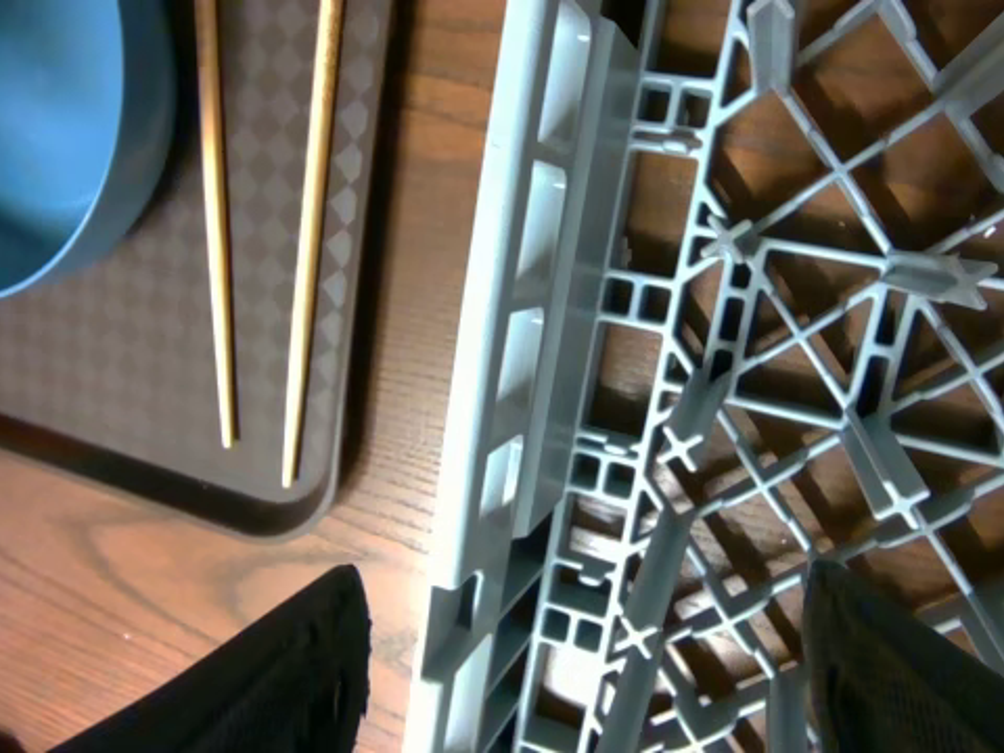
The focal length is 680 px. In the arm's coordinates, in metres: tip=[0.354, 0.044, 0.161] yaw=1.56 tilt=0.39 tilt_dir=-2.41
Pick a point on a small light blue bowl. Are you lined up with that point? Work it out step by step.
Small light blue bowl: pixel (40, 74)
Spot straight below the gripper: (671, 440)
Gap right in the picture ≈ -0.308 m
Gap up in the picture ≈ 0.140 m
Picture right, in the arm's axes = (cos(yaw), sin(yaw)) = (cos(1.56), sin(1.56)) = (0.011, 1.000)
Picture up, in the arm's axes = (-sin(yaw), cos(yaw)) = (-1.000, 0.011)
Move = gap right · picture right + gap up · picture up = -0.308 · (0.011, 1.000) + 0.140 · (-1.000, 0.011) = (-0.143, -0.306) m
Target = tip + move = (0.354, 0.044) + (-0.143, -0.306) = (0.211, -0.262) m
Length of the move = √((-0.143)² + (-0.306)²) = 0.338 m
Lined up (within 0.02 m)? 0.338 ≥ 0.02, so no
